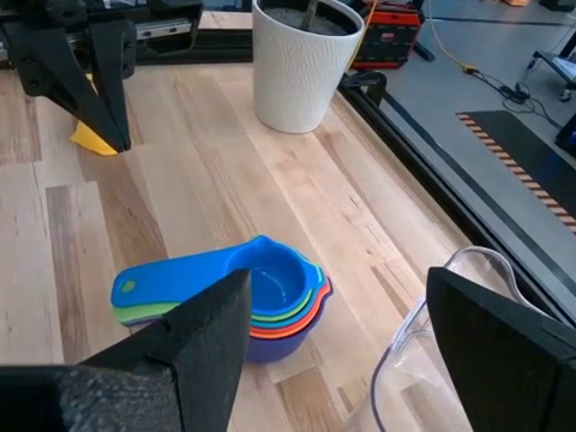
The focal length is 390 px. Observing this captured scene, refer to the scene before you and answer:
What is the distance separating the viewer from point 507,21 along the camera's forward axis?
4045 millimetres

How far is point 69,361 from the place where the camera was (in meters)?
0.281

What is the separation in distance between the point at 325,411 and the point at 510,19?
197.69 inches

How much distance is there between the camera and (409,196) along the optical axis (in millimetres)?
475

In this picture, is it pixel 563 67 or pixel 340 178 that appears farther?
pixel 563 67

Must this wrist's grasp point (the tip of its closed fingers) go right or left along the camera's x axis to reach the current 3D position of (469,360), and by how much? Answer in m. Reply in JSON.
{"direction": "right", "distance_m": 0.023}

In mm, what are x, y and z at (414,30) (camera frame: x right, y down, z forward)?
(842, -1232, 2534)

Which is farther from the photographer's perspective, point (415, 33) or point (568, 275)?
point (415, 33)

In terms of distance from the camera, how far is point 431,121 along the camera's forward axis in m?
2.354

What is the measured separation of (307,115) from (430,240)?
0.215 metres

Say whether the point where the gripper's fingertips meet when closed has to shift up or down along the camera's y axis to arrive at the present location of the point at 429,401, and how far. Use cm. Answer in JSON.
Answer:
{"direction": "down", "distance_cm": 13.0}

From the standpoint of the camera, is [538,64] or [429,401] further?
[538,64]

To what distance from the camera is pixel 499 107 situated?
8.726ft

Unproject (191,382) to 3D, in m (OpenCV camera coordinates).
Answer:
(-0.016, 0.027, 0.064)

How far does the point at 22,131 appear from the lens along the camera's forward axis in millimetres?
424

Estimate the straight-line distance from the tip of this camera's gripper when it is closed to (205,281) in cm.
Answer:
17.4

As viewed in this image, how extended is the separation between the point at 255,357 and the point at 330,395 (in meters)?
0.067

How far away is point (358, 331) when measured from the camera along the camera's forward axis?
337mm

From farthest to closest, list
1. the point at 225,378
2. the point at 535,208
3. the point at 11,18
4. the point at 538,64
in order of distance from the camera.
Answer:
the point at 538,64, the point at 535,208, the point at 11,18, the point at 225,378

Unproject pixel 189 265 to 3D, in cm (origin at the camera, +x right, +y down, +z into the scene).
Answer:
(-6.8, 3.5, 27.4)

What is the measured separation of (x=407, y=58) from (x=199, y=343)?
9.865 feet

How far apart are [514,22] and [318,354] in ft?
16.367

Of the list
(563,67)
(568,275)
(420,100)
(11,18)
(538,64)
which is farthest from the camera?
(538,64)

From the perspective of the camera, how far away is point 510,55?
337.4 cm

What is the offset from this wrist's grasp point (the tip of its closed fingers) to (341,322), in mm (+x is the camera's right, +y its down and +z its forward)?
(31, 75, 232)

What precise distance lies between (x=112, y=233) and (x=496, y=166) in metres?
2.269

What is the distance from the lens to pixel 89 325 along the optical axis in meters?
0.301
